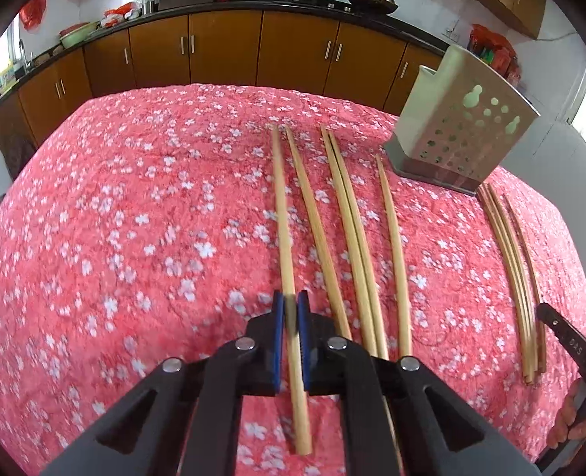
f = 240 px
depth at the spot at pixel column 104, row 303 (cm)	10.5
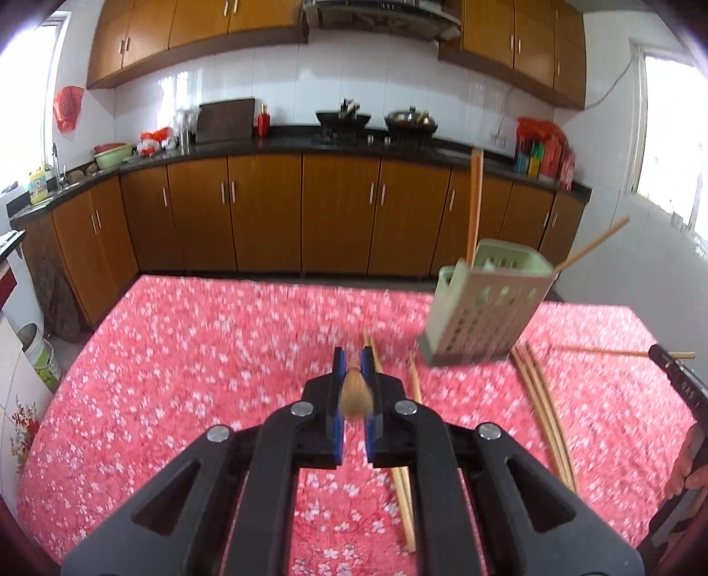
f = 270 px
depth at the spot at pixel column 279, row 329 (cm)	33.8
